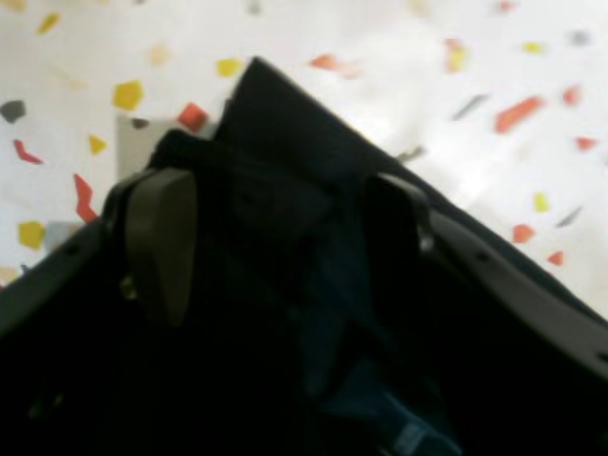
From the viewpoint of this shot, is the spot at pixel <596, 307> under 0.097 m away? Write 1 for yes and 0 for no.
0

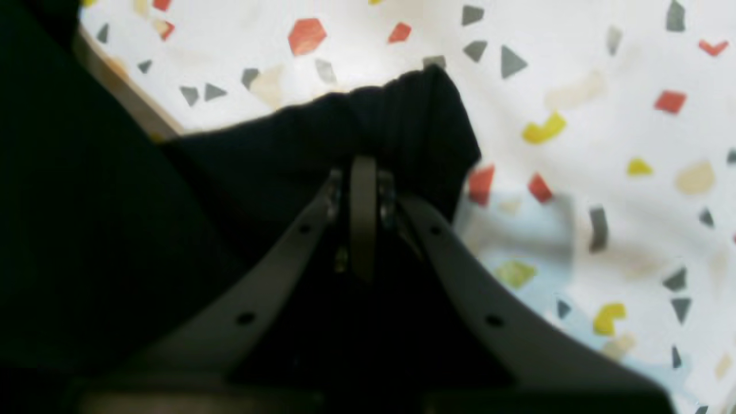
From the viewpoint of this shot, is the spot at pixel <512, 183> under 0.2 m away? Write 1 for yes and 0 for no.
1

